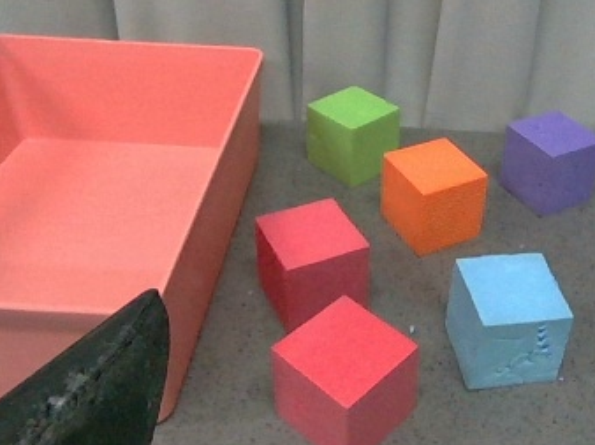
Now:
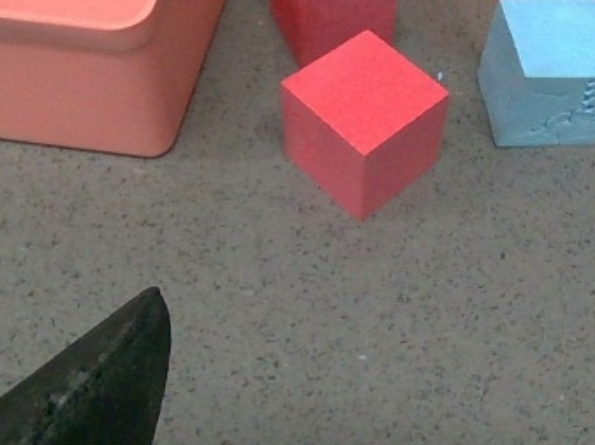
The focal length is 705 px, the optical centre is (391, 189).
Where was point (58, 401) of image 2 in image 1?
on the gripper
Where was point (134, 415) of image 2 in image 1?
on the gripper
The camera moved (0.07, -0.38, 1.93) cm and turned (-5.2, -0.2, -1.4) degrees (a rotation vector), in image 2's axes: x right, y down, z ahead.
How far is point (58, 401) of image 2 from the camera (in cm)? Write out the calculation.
In image 1: it moves with the camera, so can't triangulate
Estimated depth ≈ 7.4 cm
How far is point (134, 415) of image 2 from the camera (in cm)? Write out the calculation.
In image 1: it moves with the camera, so can't triangulate
Estimated depth ≈ 8.8 cm
